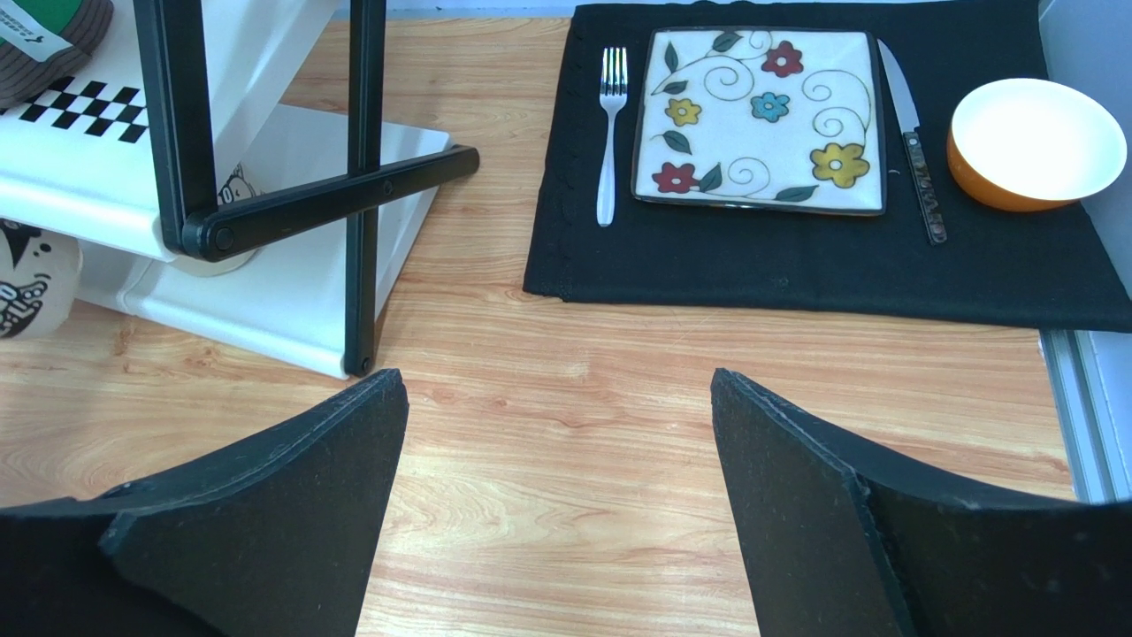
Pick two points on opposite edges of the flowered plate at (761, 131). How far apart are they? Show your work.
Actual span: about 21.2 cm
Edge pixels: (640, 113), (880, 124)
Span in pixels = sqrt((880 - 640)^2 + (124 - 113)^2) = 240 px
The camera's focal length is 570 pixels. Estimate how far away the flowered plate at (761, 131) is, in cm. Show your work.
Depth = focal length * actual span / span in pixels = 570 * 21.2 / 240 = 50.4 cm
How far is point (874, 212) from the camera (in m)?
0.463
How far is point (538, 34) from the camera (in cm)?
62.3
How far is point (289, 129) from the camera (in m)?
0.572
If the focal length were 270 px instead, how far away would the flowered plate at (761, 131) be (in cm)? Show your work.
Depth = focal length * actual span / span in pixels = 270 * 21.2 / 240 = 23.9 cm
